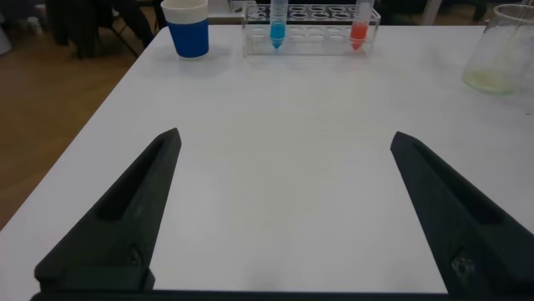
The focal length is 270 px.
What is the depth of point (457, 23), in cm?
263.9
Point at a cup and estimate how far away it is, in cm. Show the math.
Location: (186, 12)
Edge pixels: (169, 29), (207, 28)
Apparent size = sqrt((207 - 169)^2 + (29 - 28)^2) = 38 px
True size ≈ 6.2 cm
Distance from the camera = focal length * true size / apparent size = 270 * 6.2 / 38 = 44.1 cm
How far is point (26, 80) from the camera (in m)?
1.857
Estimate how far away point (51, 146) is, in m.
1.376
